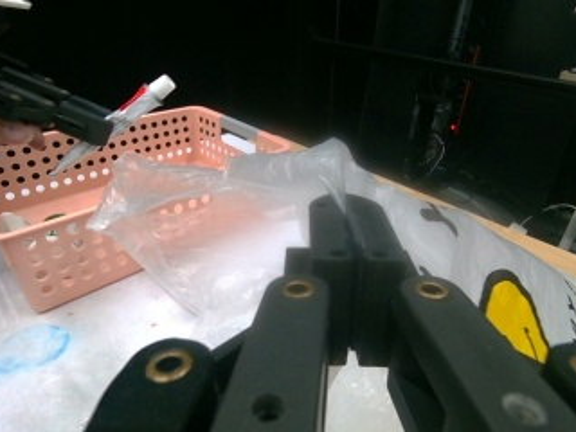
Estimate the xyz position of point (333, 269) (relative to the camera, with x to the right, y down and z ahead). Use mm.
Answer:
(10, 11, 81)

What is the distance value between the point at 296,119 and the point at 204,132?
1.046 meters

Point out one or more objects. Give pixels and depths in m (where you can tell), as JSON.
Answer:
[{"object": "basket", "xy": [38, 243], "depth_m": 0.302}, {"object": "tube", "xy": [132, 103], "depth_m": 0.332}, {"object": "bag", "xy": [191, 234]}]

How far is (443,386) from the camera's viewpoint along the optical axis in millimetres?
55

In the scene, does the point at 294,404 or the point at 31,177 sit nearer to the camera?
the point at 294,404

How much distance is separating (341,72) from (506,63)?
2.890ft

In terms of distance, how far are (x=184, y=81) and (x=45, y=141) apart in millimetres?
1053

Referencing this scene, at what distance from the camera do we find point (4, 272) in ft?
1.225

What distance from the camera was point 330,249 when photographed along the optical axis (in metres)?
0.085

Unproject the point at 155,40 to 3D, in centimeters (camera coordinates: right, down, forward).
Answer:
(-42.9, -57.2, 129.6)

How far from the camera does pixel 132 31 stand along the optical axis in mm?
1226

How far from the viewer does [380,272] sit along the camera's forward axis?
0.256 feet

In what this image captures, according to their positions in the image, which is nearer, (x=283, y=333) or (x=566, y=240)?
(x=283, y=333)

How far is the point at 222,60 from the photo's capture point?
152.2 cm

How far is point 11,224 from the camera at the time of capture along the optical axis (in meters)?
0.386

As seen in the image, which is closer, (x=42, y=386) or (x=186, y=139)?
(x=42, y=386)

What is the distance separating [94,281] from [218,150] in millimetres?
258

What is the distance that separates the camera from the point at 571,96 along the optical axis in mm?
859
